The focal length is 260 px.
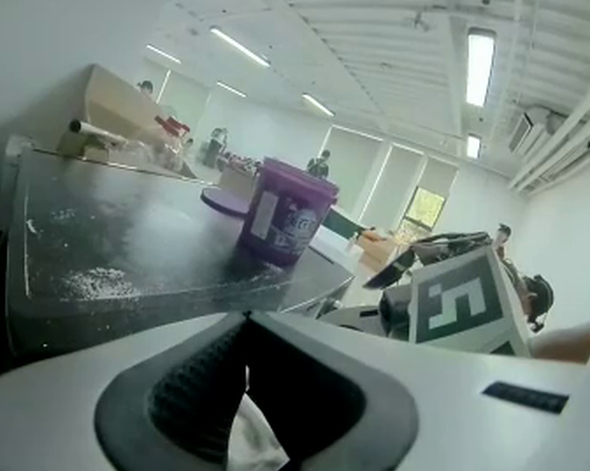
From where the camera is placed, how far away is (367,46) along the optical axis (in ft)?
8.721

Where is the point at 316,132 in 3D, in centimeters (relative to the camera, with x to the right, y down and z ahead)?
(43.4, -182.5, 455.4)

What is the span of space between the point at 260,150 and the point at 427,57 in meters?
3.249

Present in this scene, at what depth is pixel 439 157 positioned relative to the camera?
446.8 centimetres

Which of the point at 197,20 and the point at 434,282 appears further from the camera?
the point at 197,20

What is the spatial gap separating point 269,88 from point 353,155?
2.036m

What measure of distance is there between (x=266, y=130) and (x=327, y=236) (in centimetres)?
255.2

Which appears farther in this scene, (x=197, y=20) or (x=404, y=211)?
(x=404, y=211)

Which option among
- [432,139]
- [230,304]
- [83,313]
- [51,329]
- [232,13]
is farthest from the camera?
[432,139]

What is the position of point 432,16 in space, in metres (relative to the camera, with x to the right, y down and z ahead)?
(1.124, -1.558, 1.520)

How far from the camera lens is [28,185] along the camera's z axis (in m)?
0.272

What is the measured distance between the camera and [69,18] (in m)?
0.701

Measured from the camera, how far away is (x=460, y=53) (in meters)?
1.975

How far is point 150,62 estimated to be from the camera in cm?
406.8

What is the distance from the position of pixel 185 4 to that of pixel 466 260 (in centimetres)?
435.5

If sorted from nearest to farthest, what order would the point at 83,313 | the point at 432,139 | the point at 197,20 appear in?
the point at 83,313 < the point at 197,20 < the point at 432,139

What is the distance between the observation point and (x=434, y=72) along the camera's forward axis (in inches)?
104.45

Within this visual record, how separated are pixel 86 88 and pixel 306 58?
3.441 meters

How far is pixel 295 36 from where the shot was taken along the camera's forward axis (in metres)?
2.849

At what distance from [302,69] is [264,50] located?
718 millimetres

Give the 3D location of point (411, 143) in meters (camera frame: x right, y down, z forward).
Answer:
(2.112, -1.553, 4.439)

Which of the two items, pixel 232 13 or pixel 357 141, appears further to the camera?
pixel 357 141

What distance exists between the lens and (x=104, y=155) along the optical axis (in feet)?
2.160
